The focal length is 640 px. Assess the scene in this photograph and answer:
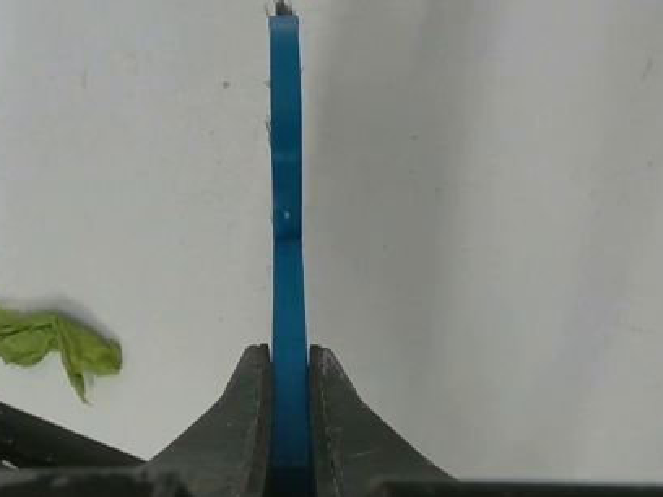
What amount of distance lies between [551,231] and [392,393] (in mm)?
123

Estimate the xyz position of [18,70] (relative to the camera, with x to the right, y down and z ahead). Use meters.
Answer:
(-0.218, -0.124, 0.430)

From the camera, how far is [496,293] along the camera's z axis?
341mm

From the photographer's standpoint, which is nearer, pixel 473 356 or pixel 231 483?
pixel 231 483

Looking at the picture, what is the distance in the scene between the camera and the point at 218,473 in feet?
0.245

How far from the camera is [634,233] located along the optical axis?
0.321 meters

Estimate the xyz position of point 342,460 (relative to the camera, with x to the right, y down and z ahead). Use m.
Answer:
(0.001, 0.027, 0.080)

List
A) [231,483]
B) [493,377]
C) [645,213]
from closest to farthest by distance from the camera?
[231,483] < [645,213] < [493,377]

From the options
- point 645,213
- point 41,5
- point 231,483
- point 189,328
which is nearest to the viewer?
point 231,483

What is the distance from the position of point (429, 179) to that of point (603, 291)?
4.19 inches

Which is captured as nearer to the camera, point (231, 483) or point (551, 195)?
point (231, 483)

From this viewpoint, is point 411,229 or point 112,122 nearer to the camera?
point 411,229

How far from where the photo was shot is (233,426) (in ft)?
0.303

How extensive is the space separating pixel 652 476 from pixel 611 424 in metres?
0.032

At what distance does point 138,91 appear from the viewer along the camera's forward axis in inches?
15.85

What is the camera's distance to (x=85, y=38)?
0.414 meters

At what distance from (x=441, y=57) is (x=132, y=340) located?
0.843ft

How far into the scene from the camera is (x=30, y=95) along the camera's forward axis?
42.8 centimetres

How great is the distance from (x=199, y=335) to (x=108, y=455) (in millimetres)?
114

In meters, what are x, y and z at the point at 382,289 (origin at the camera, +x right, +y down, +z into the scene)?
(0.027, 0.023, 0.359)

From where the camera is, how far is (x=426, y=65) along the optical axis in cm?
34.9

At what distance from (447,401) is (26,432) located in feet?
0.994

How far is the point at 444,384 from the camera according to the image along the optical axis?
13.79 inches
